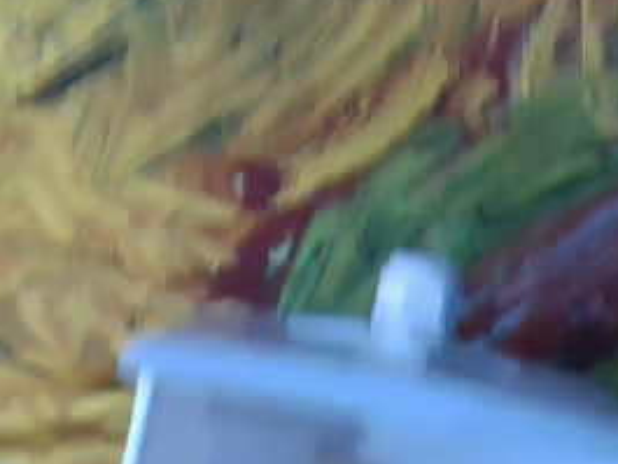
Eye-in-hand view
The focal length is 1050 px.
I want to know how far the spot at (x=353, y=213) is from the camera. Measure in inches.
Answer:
19.6 inches.
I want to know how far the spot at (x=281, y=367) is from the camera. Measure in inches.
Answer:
12.3 inches.
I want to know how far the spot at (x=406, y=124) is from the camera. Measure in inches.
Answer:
19.3 inches.
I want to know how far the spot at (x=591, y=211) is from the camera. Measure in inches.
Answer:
19.1 inches.
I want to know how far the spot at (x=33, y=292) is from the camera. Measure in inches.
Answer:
20.3 inches.
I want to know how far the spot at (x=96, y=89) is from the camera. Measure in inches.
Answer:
19.8 inches.
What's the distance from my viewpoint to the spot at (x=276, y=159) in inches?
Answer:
19.6 inches.
